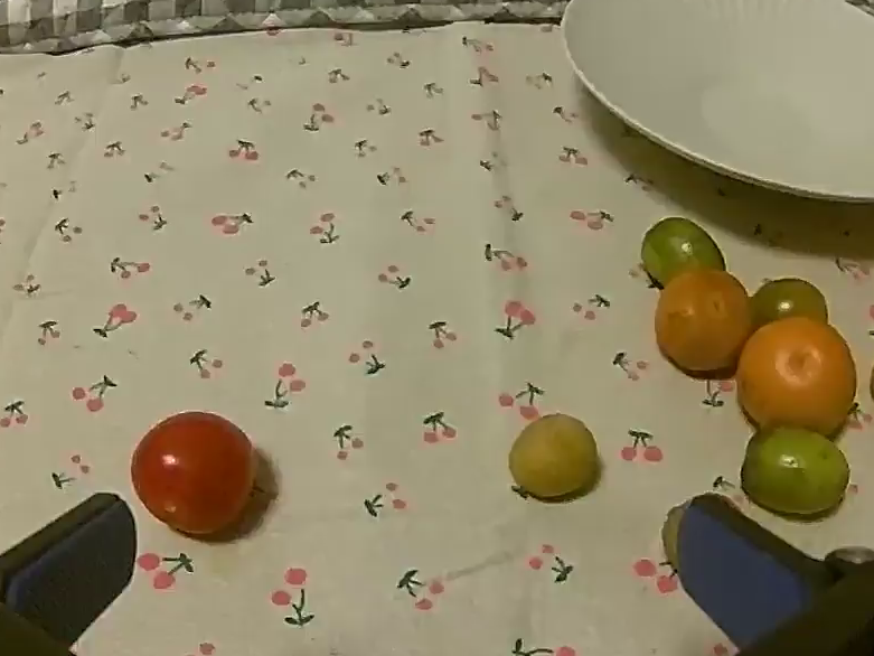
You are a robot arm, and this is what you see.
Against the white ribbed plate at 762,77, is the red tomato at 196,461 nearer to or farther from the camera? Reply closer or farther.
closer

with the cherry-print cloth at 370,249 as reference, is the white ribbed plate at 762,77 up or down in the image
up

Compared with 6.8 centimeters, is the red tomato at 196,461 narrower? True or false?
true

Is the cherry-print cloth at 370,249 found to the left or right of the white ribbed plate at 762,77 in this wrist-cam image?
left

Which horizontal direction does the red tomato at 196,461 take toward the cherry-print cloth at 370,249 in this image, right or left?
right

Assuming the cherry-print cloth at 370,249 stays put, should the red tomato at 196,461 be carried down or up in the picture to reach it?
up

